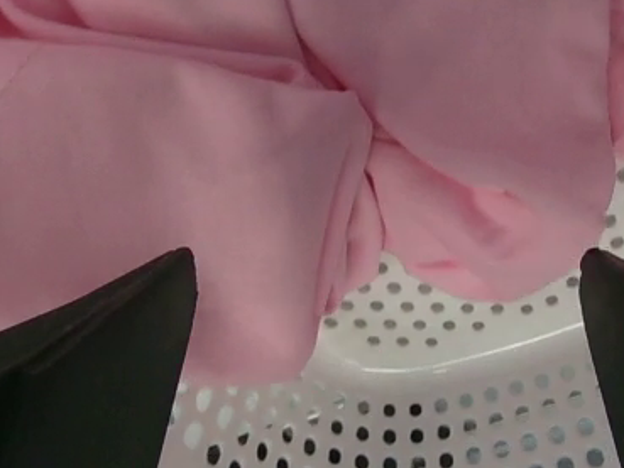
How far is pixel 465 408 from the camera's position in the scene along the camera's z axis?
280 millimetres

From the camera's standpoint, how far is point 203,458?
0.241m

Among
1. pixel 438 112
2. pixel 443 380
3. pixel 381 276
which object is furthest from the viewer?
pixel 443 380

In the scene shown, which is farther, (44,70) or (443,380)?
(443,380)

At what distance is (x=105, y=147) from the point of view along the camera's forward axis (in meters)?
0.158

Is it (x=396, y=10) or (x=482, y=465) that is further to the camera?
(x=482, y=465)

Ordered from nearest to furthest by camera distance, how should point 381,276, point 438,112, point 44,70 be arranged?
1. point 44,70
2. point 438,112
3. point 381,276

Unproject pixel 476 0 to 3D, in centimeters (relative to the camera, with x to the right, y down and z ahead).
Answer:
(4.2, -6.1, 16.5)

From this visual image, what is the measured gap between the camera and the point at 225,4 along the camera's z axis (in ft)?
0.525

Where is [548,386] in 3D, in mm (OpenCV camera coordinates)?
(96, 62, 265)

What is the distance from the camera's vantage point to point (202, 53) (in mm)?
162

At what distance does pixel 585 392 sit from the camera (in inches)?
10.12

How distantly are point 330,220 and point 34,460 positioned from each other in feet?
0.359

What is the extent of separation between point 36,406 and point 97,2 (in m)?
0.103

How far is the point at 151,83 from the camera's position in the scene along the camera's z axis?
0.157m

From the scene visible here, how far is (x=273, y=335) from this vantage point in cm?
19.4

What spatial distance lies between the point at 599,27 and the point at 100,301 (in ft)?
0.453

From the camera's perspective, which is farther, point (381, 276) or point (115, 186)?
point (381, 276)

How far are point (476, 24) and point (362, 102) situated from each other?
0.036 metres

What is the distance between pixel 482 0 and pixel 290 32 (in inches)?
1.99

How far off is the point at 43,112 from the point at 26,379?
84 millimetres

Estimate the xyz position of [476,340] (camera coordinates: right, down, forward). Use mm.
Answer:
(69, 45, 278)

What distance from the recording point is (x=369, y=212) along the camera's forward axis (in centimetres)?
19.9
